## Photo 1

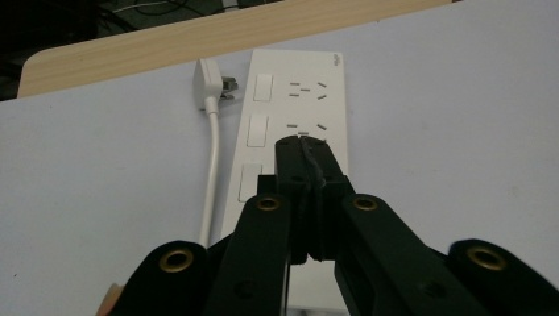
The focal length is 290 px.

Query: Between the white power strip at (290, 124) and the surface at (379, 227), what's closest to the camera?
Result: the surface at (379, 227)
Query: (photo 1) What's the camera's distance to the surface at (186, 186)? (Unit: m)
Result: 0.232 m
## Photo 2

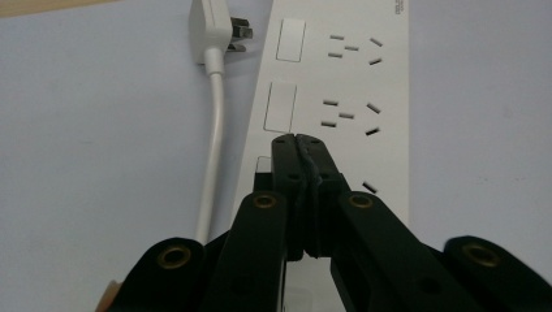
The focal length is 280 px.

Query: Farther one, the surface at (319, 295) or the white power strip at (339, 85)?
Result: the white power strip at (339, 85)
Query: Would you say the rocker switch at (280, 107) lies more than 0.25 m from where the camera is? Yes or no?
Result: no
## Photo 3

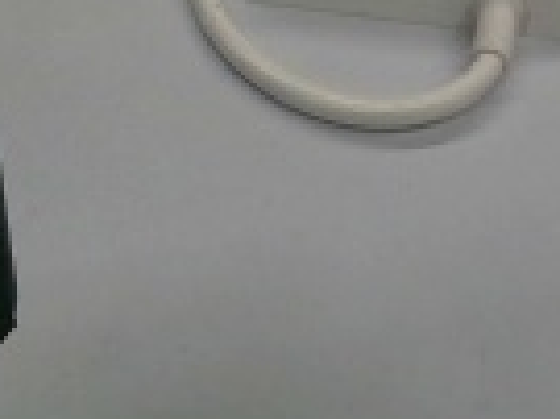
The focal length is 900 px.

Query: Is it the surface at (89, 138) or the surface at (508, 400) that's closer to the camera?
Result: the surface at (508, 400)
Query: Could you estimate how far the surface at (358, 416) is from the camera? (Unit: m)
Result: 0.168 m
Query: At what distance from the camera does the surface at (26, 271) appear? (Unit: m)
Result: 0.183 m
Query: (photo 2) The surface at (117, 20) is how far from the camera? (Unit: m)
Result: 0.200 m
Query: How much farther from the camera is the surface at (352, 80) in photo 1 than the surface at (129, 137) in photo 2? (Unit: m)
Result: 0.110 m
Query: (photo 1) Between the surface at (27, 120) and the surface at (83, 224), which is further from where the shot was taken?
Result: the surface at (27, 120)
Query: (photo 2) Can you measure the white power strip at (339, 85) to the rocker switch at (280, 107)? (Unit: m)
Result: 0.036 m
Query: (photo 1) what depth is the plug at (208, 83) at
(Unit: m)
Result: 0.240 m
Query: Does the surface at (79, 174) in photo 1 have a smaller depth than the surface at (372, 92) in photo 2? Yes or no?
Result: no
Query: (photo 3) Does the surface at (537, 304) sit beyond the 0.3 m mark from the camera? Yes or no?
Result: no
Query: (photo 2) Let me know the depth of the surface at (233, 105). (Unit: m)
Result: 0.181 m
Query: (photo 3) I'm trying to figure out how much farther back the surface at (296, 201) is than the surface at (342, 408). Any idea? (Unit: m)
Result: 0.026 m
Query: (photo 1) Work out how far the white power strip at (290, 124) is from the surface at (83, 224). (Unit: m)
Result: 0.178 m
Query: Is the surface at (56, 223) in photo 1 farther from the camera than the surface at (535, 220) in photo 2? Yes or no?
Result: yes
